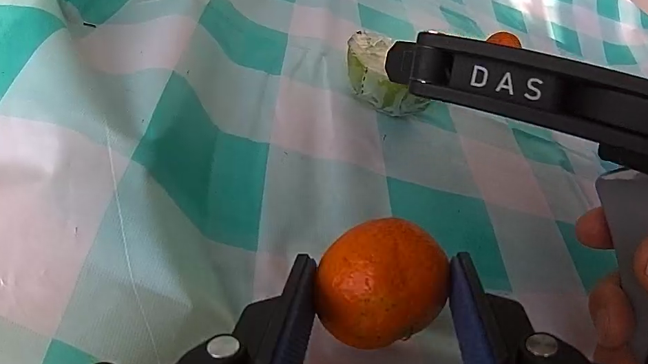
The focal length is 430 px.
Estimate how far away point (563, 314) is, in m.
0.181
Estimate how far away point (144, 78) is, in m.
0.140
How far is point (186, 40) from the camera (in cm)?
17.2
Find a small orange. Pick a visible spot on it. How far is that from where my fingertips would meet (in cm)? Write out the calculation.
Where the fingertips would meet: pixel (384, 272), depth ≈ 13.1 cm
Small orange: pixel (381, 282), depth ≈ 10.2 cm
Ahead = object depth − fingertip depth = 10.2 − 13.1 = -2.9 cm
Right of the fingertips ≈ -0.1 cm
Down from the fingertips ≈ -0.5 cm
Distance = √(ahead² + right² + down²) = √((-2.9)² + (-0.1)² + (-0.5)²) = 2.9 cm
